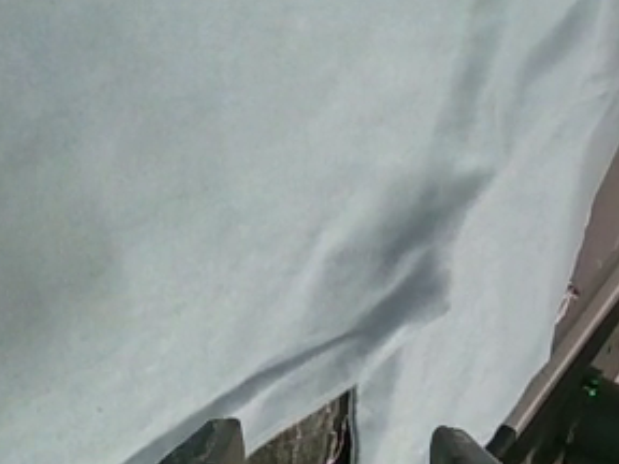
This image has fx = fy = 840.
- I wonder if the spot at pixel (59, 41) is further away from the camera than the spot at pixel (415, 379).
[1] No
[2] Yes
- [1] No
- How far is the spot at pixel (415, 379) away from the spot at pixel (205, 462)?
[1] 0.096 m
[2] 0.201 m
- [2] 0.201 m
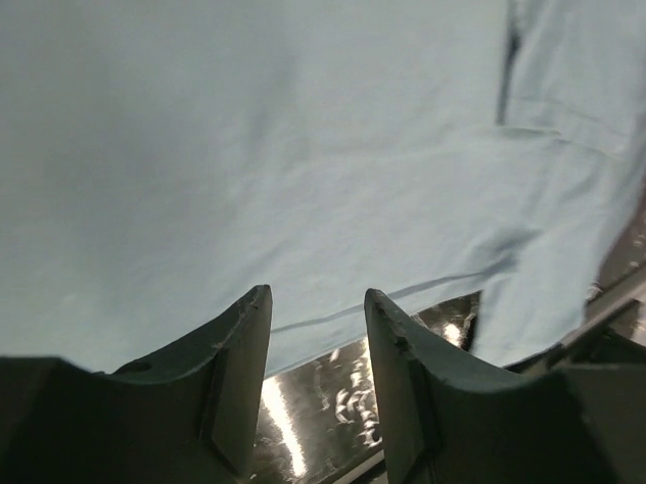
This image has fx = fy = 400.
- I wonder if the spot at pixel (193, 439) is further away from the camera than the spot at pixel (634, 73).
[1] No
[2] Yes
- [1] No
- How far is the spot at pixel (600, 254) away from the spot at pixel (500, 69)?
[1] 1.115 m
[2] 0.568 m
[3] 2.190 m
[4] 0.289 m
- [4] 0.289 m
